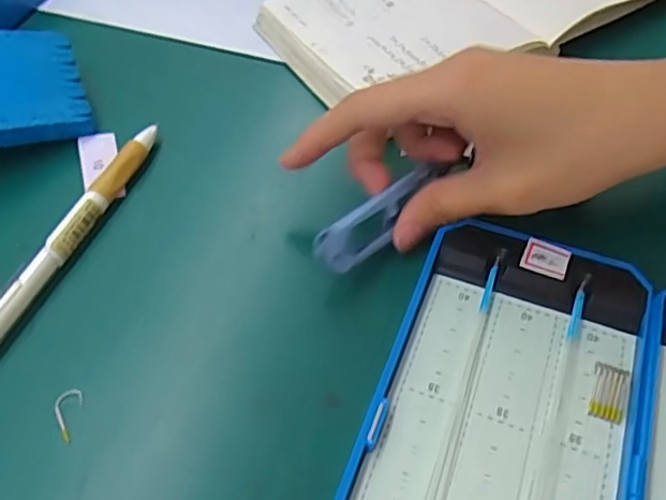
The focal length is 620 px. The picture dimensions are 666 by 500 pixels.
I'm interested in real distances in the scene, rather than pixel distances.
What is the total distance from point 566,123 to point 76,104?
0.23 metres

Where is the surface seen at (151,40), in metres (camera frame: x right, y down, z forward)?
(-0.111, -0.128, 0.377)

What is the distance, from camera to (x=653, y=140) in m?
0.23

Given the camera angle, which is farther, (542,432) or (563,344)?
(563,344)

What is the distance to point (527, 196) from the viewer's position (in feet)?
0.80

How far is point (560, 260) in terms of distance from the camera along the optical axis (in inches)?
10.27

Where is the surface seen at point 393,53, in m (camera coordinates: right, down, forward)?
(0.033, -0.107, 0.340)

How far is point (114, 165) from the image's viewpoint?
293 mm

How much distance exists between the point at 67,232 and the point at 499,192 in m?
0.18

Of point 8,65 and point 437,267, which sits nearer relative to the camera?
point 437,267

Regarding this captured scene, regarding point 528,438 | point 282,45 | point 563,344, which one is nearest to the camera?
point 528,438

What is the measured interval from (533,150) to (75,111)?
0.729ft

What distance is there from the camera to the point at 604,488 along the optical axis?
8.28 inches

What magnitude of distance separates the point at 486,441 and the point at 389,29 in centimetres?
23.3

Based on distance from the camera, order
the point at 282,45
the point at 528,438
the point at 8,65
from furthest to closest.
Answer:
the point at 282,45 → the point at 8,65 → the point at 528,438

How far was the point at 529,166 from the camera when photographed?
0.24 metres

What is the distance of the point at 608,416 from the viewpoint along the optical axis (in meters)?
0.23

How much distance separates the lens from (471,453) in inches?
8.58

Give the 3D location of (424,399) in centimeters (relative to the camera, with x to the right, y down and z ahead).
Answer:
(3.3, 5.5, 23.0)

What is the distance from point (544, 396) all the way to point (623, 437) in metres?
0.03

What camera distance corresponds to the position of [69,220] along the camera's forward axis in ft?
0.89

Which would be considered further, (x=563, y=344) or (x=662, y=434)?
(x=563, y=344)

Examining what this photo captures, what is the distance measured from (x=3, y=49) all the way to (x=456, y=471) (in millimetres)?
292
